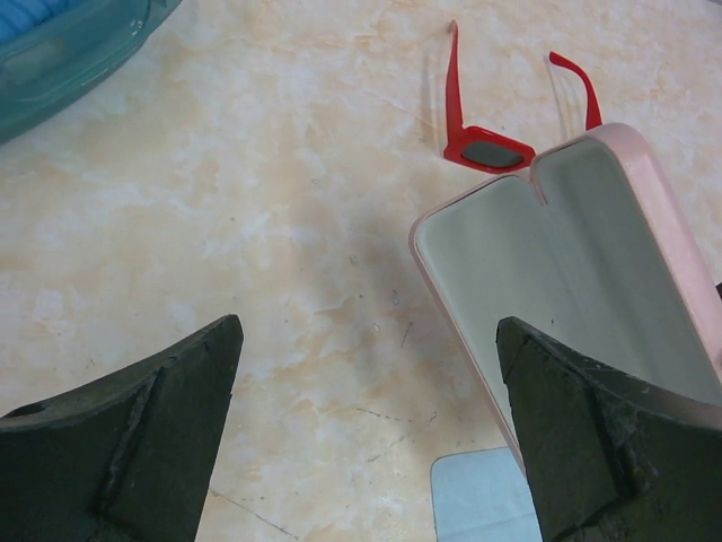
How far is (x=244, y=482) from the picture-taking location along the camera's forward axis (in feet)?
0.779

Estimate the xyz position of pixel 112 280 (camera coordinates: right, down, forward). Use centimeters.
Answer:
(-14.2, 0.5, 24.3)

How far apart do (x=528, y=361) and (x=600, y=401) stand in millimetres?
38

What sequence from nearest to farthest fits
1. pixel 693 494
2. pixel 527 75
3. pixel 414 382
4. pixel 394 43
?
1. pixel 693 494
2. pixel 414 382
3. pixel 394 43
4. pixel 527 75

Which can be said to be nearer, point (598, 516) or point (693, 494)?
point (693, 494)

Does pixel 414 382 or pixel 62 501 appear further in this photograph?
pixel 414 382

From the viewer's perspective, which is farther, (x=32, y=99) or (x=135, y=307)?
(x=135, y=307)

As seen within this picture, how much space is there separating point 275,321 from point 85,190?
13.3 cm

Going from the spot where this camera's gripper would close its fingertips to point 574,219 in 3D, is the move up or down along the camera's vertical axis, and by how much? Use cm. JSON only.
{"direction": "up", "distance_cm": 4.2}

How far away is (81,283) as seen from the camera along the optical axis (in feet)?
0.779

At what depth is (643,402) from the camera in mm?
78

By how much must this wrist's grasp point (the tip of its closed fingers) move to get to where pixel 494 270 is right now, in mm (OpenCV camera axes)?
(66, -20, 81)

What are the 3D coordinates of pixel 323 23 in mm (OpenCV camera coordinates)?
(-35, -199, 350)

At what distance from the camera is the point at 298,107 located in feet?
1.045

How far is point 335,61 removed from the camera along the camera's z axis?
0.343 meters

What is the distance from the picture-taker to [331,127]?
12.72 inches

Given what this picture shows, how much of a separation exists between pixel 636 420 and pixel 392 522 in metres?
0.226

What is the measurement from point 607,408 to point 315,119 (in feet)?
0.944

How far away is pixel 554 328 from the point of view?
23.1 centimetres

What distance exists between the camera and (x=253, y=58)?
1.040ft

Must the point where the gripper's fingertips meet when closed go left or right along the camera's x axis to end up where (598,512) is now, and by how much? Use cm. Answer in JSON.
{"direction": "right", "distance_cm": 4.4}

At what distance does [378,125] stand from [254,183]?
111mm

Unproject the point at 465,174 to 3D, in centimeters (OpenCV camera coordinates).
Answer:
(8.0, -7.9, 35.6)

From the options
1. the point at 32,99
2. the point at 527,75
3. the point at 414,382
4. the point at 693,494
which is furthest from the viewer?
the point at 527,75

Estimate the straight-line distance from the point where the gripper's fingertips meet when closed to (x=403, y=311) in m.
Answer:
0.154

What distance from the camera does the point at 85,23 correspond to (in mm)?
197

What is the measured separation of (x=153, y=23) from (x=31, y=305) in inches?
6.31
